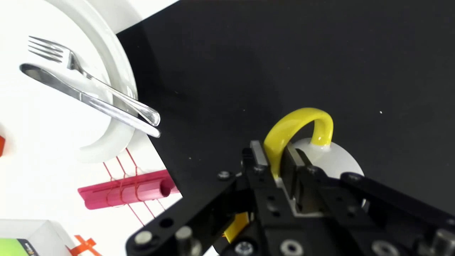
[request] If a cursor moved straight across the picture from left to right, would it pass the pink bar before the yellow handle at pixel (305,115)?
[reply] yes
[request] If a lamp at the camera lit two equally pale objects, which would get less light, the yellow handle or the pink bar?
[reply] the pink bar
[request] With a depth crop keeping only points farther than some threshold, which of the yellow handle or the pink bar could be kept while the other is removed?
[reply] the pink bar
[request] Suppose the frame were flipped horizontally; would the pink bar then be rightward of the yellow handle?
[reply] yes
